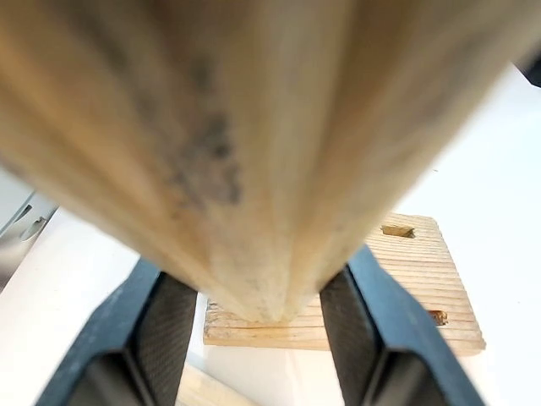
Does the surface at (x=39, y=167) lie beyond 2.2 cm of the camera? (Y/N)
Y
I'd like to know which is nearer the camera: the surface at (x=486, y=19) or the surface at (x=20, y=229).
surface at (x=486, y=19)
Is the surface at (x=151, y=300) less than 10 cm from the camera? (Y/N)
Y
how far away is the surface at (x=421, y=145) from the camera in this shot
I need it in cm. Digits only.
4.3
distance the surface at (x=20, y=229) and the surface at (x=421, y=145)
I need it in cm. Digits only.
29.9
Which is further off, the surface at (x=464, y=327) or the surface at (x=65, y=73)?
surface at (x=464, y=327)
